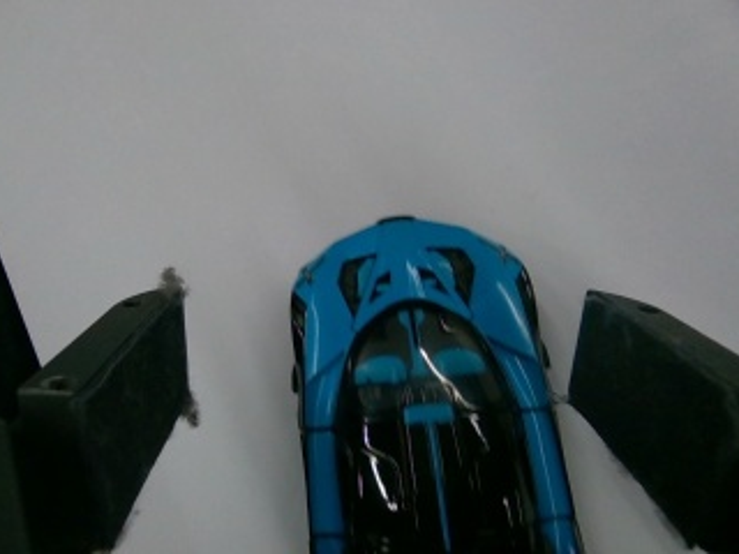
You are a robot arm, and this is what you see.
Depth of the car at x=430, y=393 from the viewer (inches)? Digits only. 5.0
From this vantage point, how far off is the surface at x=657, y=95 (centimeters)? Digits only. 18.4
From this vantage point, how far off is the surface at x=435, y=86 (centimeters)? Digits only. 19.1
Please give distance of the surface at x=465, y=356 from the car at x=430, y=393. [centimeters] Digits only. 1.4
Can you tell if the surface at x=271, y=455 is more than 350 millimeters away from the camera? No
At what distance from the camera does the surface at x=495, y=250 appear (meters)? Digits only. 0.146
